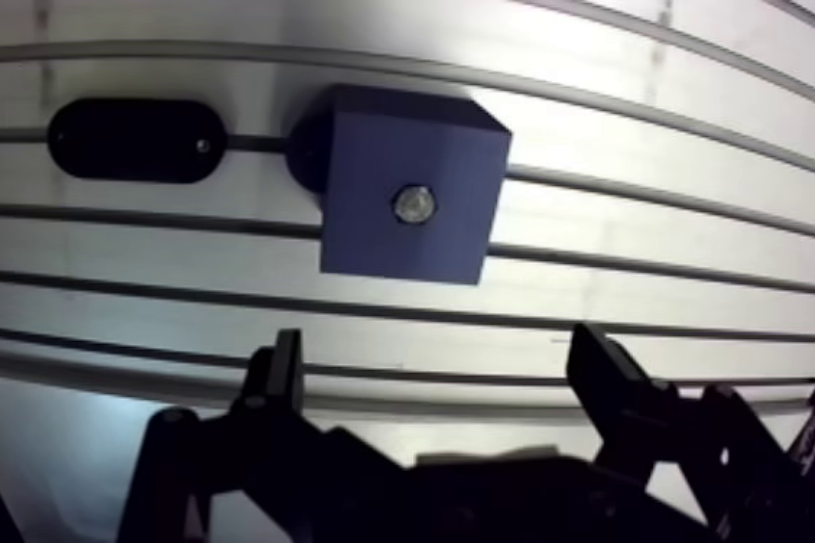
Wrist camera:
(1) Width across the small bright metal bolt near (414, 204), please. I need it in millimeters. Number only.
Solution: 18
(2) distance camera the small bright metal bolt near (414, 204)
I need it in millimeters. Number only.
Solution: 234
